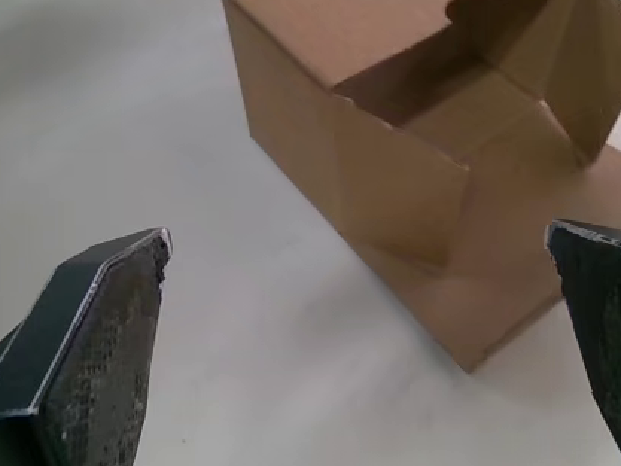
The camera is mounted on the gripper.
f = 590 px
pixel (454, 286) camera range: 200 millimeters.
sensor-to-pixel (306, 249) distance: 221 millimeters.
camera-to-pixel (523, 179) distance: 222 millimeters.
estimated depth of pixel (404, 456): 176 millimeters.
